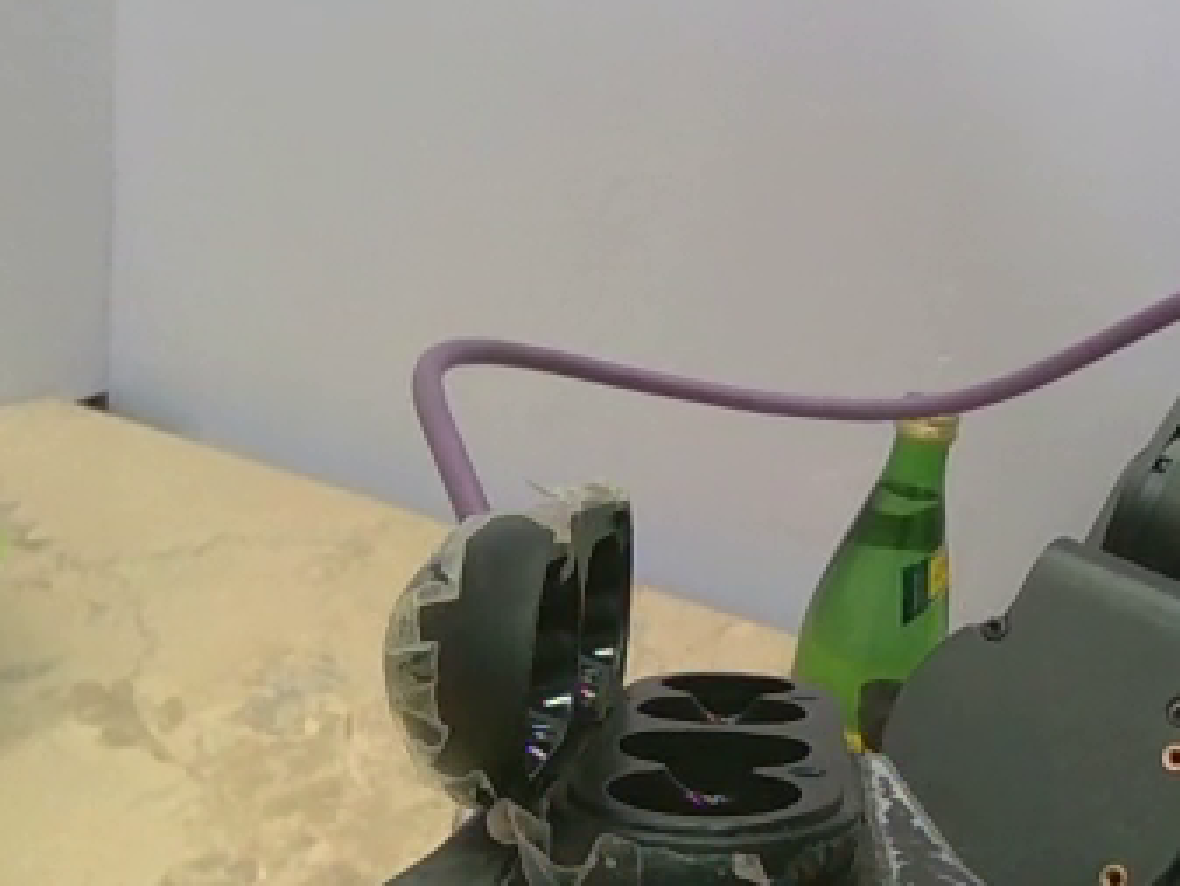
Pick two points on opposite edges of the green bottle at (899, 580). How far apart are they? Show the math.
Physical span ≈ 5.4 cm
Edges: (839, 550), (946, 603)
Span in the image = √((946 − 839)² + (603 − 550)²) = 119 px
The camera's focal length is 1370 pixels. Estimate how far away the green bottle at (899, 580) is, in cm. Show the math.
Distance = focal length × physical span ÷ span in the image = 1370 × 5.4 ÷ 119 = 62.2 cm
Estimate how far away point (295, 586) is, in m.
0.725
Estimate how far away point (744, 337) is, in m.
0.799
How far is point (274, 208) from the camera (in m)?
0.873
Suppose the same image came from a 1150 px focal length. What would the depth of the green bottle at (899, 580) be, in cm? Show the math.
Distance = focal length × physical span ÷ span in the image = 1150 × 5.4 ÷ 119 = 52.2 cm
